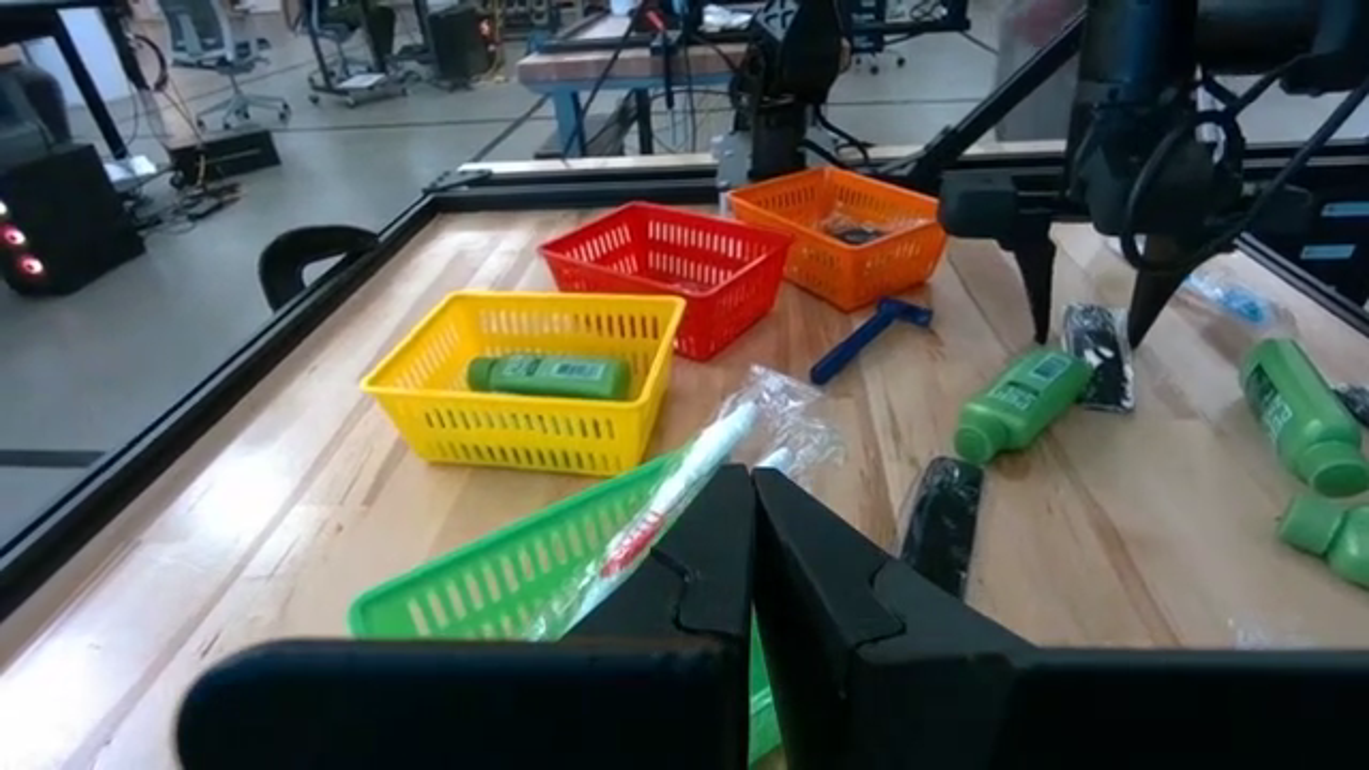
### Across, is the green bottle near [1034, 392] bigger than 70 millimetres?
No

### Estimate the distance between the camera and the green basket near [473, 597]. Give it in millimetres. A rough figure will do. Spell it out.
Two hundred sixty-three millimetres

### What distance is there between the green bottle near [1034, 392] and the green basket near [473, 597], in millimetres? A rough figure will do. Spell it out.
Two hundred ninety-five millimetres

